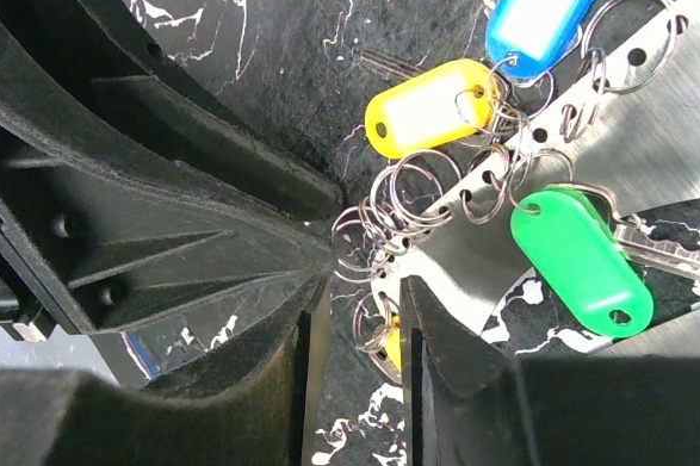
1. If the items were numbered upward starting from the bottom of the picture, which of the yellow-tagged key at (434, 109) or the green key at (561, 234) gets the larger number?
the yellow-tagged key
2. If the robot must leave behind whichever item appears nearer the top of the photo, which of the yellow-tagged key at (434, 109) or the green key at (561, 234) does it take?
the green key
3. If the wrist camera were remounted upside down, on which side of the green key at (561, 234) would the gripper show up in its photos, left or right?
right
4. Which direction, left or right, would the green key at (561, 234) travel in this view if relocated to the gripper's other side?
left
